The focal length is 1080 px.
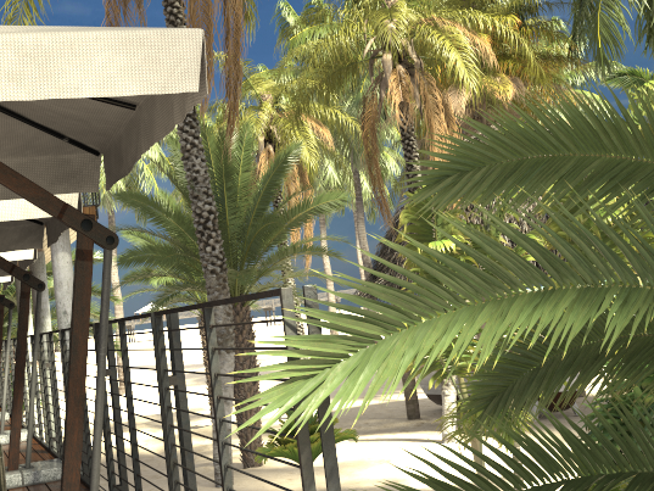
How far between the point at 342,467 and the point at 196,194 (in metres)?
5.19

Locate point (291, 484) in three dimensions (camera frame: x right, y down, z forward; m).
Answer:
(-0.55, 3.75, 17.29)

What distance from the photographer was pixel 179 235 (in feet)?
65.2

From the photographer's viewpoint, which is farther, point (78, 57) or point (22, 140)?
point (22, 140)

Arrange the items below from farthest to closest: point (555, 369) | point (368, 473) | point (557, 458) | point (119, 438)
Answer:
point (368, 473) → point (119, 438) → point (555, 369) → point (557, 458)

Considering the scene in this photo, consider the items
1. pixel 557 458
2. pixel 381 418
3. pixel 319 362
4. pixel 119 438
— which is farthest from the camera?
pixel 381 418

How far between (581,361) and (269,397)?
2064 millimetres

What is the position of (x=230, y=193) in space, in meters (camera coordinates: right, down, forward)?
(-1.71, -0.94, 19.34)

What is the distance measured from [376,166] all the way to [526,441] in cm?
1675

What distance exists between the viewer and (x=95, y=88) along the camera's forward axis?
11.0ft

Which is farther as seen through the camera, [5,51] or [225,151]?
[225,151]

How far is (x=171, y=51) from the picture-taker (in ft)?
11.3

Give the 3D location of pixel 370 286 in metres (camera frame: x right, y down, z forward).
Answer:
(0.11, 0.10, 2.64)

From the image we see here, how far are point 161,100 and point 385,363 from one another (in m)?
2.03

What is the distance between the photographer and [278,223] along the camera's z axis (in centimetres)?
1787

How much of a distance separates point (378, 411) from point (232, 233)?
368 inches

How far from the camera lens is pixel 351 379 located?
99.8 inches

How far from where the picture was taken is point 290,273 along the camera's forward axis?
19.8m

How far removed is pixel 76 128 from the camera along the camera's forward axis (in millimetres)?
5250

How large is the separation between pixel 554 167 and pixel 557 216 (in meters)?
1.05

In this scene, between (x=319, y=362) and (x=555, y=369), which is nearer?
(x=319, y=362)

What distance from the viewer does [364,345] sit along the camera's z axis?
8.54 ft

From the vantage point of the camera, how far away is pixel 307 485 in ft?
8.57
